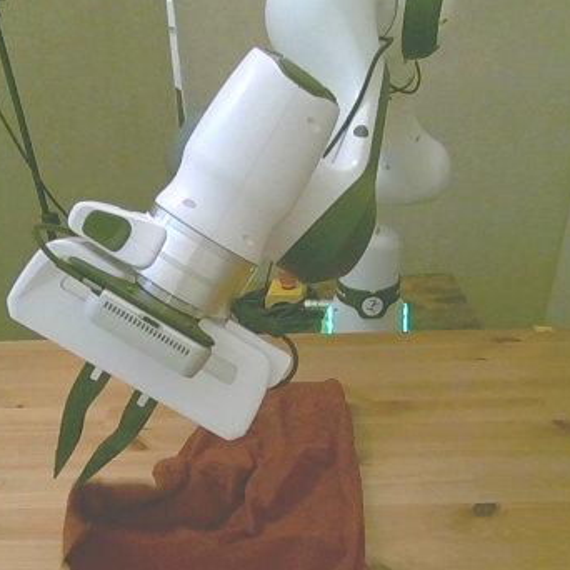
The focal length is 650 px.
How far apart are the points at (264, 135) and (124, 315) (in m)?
0.16
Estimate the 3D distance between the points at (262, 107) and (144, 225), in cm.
10.9
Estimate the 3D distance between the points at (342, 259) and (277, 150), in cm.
13.6
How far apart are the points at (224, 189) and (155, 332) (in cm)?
11.6
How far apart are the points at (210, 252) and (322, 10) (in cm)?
30.9
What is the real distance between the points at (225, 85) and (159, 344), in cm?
18.3
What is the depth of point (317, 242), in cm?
52.8
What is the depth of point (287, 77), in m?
0.42
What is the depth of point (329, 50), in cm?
60.6
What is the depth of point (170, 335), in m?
0.48
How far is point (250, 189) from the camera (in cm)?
42.9
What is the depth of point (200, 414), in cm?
49.3
